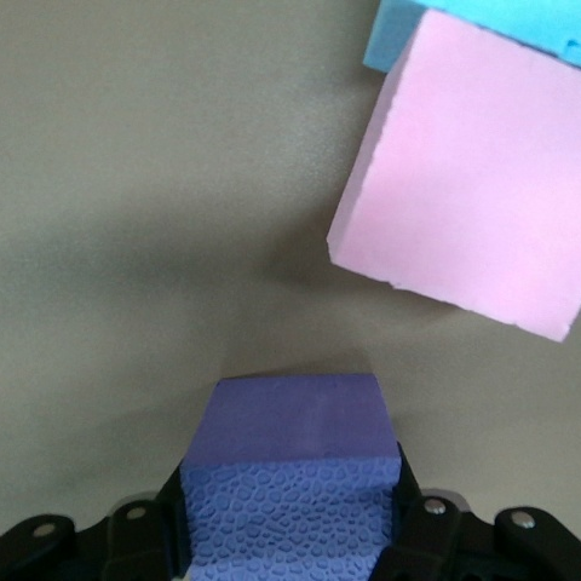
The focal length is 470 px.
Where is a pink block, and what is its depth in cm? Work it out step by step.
Pixel: (501, 177)
Edge pixels: (444, 301), (546, 56)
Size in the image = √((546 − 444)² + (301 − 56)²) = 265 px
Physical size ≈ 6.0 cm
Distance = focal length × physical size ÷ size in the image = 470 × 6.0 ÷ 265 = 10.6 cm
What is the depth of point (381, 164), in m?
0.107
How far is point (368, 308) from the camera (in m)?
0.173
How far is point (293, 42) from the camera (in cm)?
15.3
